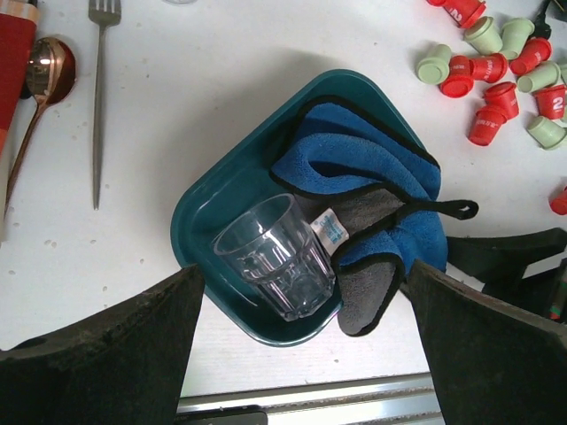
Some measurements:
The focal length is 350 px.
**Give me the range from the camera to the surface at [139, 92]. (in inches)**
From where the picture was taken, the surface at [139, 92] is about 12.8 in away.

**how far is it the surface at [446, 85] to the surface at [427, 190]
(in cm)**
Measured in 3D, the distance from the surface at [446, 85] to the surface at [427, 190] is 16.1 cm.

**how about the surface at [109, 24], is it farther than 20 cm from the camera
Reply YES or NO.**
YES

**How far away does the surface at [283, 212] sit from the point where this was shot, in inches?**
In camera coordinates, the surface at [283, 212] has a depth of 12.2 in.

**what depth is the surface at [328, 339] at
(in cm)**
The surface at [328, 339] sits 37.3 cm from the camera.

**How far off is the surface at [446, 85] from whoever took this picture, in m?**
The estimated depth of the surface at [446, 85] from the camera is 0.419 m.

